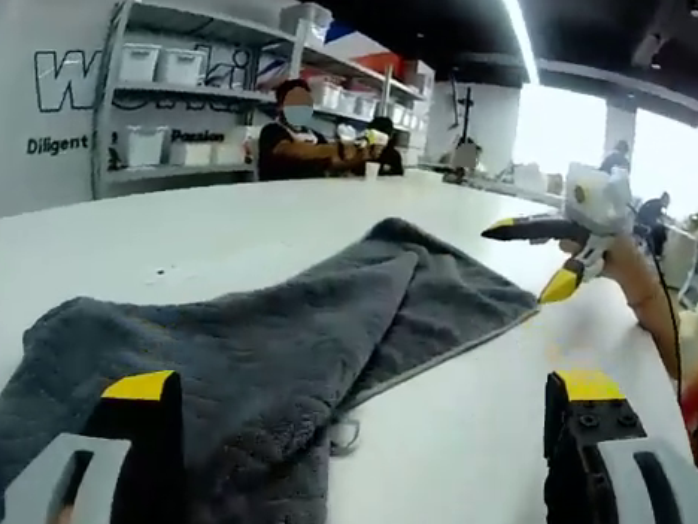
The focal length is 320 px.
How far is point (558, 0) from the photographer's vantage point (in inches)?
76.43

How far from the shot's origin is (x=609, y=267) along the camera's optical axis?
313 millimetres

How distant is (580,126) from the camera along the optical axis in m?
4.19

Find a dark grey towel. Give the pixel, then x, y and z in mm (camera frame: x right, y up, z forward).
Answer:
[254,344], at (-71, -62, 225)

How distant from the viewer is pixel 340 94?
2.97 m

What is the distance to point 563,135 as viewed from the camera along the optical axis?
447.4 centimetres

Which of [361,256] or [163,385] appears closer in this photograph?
[163,385]

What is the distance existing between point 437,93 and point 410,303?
6394mm

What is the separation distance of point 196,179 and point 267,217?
225.6cm

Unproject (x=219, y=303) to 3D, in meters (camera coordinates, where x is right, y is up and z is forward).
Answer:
(-0.111, -0.037, 0.256)

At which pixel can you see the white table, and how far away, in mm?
(178,233), 499 mm

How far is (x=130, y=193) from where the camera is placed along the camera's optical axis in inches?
79.27

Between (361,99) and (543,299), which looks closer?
(543,299)

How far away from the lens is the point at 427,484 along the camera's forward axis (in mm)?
145

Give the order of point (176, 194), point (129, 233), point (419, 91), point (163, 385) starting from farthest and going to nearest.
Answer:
point (419, 91)
point (176, 194)
point (129, 233)
point (163, 385)

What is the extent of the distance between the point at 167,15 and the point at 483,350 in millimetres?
2462

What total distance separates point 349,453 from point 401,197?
0.99m

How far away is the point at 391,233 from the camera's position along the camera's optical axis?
0.54m

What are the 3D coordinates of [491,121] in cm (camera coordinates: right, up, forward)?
(283.1, 275.9, 539.2)
